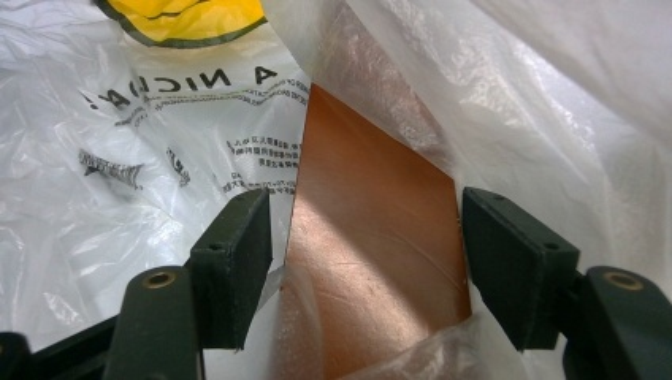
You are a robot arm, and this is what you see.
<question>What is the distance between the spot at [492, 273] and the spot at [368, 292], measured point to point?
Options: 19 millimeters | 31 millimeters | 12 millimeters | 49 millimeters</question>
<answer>31 millimeters</answer>
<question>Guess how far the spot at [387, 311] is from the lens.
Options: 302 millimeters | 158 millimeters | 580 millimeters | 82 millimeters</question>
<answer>82 millimeters</answer>
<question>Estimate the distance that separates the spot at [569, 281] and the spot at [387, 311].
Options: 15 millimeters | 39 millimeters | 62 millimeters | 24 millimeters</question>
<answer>39 millimeters</answer>
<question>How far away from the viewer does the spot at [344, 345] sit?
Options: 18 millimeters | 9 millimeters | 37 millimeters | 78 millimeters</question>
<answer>78 millimeters</answer>
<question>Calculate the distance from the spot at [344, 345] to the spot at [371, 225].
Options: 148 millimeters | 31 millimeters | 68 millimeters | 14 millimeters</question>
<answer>31 millimeters</answer>
